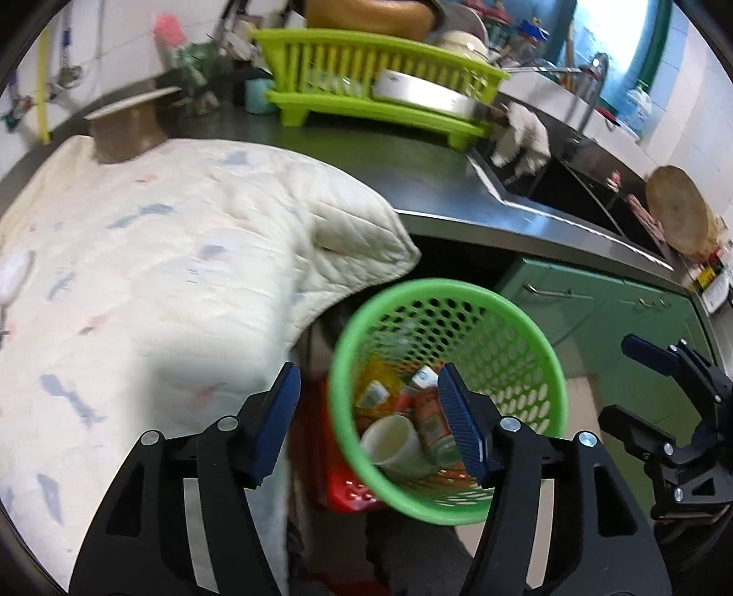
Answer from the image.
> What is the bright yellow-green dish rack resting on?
The dish rack is on the dark countertop, next to the sink.
> In this image, is the spot at (604, 314) over 1 metre away from the camera?
No
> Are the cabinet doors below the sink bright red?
No, the cabinet doors below the sink are green.
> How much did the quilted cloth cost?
I can't tell from the photo.
